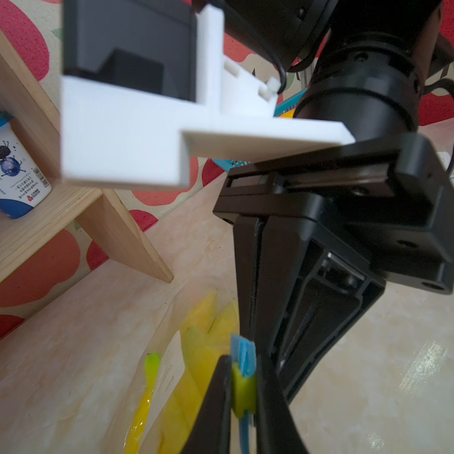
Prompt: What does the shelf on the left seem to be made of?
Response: It seems to be made of light-coloured wood.

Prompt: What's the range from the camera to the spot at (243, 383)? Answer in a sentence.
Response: Along the camera's viewing axis, the spot at (243, 383) is 7.7 centimetres out.

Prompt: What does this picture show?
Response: A black robotic gripper with a white bracket reaches down over a pale, glossy surface, with yellow items in clear plastic, a shelf and a colourfully patterned backdrop around it.

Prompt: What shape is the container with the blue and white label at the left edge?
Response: It is roughly cylindrical.

